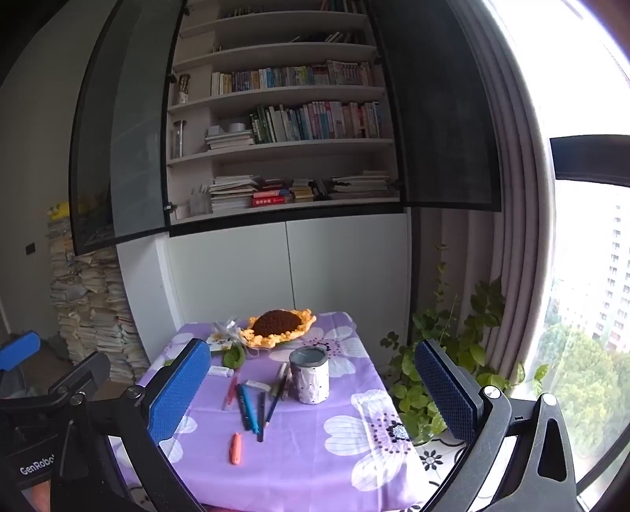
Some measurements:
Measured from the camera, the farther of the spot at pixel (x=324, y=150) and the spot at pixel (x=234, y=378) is the spot at pixel (x=324, y=150).
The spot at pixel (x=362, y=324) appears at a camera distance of 1.079 m.
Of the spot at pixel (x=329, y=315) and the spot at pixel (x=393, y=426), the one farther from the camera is the spot at pixel (x=329, y=315).
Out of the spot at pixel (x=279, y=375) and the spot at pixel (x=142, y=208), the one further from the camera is the spot at pixel (x=142, y=208).
